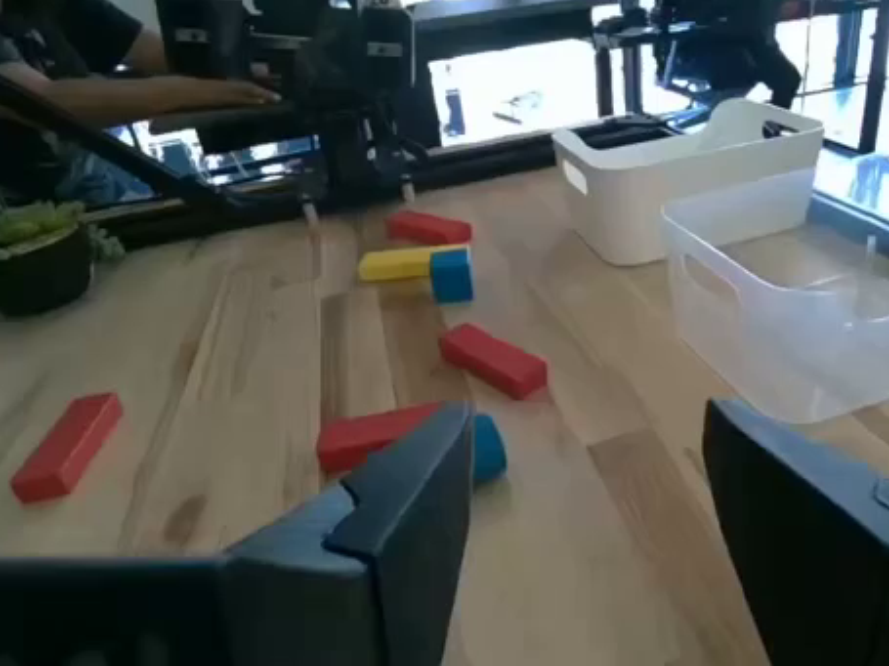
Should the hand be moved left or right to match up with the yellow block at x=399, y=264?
From what I can see, left.
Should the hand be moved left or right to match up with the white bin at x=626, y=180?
From what I can see, right.
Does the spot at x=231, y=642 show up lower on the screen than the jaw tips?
Yes.
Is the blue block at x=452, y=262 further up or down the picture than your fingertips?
The blue block at x=452, y=262 is further up in the picture.
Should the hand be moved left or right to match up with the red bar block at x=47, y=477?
From what I can see, left.
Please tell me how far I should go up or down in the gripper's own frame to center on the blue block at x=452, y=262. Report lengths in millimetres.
The up/down move of the end effector in its own frame that lines it up with the blue block at x=452, y=262 is 73 millimetres down.
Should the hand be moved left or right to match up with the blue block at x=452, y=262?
From what I can see, left.
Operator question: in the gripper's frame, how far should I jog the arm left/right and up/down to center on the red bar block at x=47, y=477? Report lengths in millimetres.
Go 267 millimetres to the left and 140 millimetres down.
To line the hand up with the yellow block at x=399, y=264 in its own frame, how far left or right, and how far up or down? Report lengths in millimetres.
The alignment correction needed for the yellow block at x=399, y=264 in gripper coordinates is 120 millimetres to the left and 86 millimetres down.
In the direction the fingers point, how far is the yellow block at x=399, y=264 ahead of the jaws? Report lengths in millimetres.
Approximately 402 millimetres.
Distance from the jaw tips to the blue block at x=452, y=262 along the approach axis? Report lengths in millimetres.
362 millimetres in the pointing direction.
